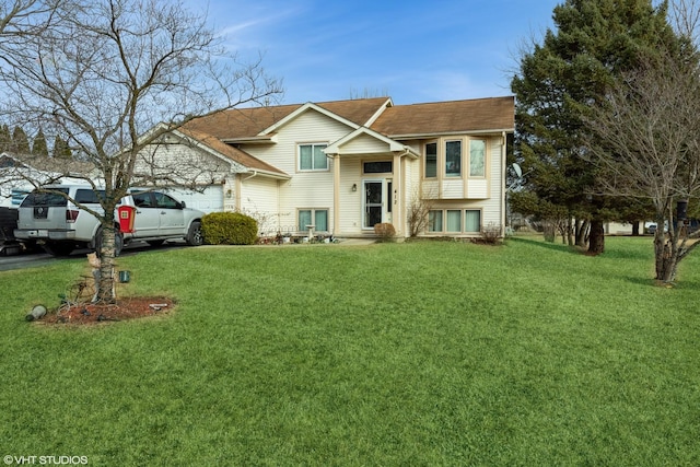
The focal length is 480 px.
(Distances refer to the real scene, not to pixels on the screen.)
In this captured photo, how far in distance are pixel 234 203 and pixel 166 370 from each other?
39.8 ft

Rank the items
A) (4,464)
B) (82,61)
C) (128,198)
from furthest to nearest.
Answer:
(128,198), (82,61), (4,464)

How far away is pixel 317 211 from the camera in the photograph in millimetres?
18859

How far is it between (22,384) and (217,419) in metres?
2.09

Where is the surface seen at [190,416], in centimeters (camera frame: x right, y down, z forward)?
(-137, 157, 414)

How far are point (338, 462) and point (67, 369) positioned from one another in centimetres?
316

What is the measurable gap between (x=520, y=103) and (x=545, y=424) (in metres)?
19.0

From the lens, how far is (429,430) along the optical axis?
3990mm

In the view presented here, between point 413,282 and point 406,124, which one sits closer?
point 413,282

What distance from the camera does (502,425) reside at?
4.07 meters

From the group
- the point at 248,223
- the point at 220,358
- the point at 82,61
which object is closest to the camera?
the point at 220,358

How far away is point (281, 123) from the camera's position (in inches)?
736

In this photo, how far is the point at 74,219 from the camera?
438 inches

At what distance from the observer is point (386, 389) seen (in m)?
4.68

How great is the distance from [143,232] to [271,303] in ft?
22.8

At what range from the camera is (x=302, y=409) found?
169 inches

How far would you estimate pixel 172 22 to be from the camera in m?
7.44

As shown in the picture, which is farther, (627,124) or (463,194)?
(463,194)

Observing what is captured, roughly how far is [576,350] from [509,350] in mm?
861

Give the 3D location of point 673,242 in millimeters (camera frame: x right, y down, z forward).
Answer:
(7444, 202, 11102)

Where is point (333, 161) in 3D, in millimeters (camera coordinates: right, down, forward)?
(-653, -2780, 18562)

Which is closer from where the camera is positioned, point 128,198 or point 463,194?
point 128,198

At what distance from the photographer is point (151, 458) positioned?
357 centimetres
